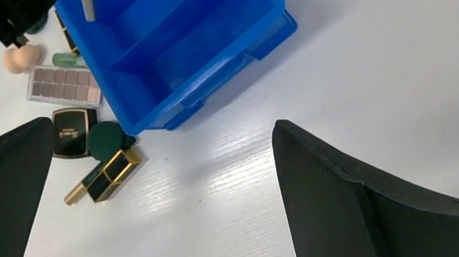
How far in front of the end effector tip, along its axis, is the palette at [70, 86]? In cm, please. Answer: 25.5 centimetres.
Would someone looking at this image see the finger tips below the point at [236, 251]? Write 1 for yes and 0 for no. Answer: 0.
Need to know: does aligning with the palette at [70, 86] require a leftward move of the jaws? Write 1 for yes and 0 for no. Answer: 1
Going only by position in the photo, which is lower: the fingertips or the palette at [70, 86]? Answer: The fingertips.
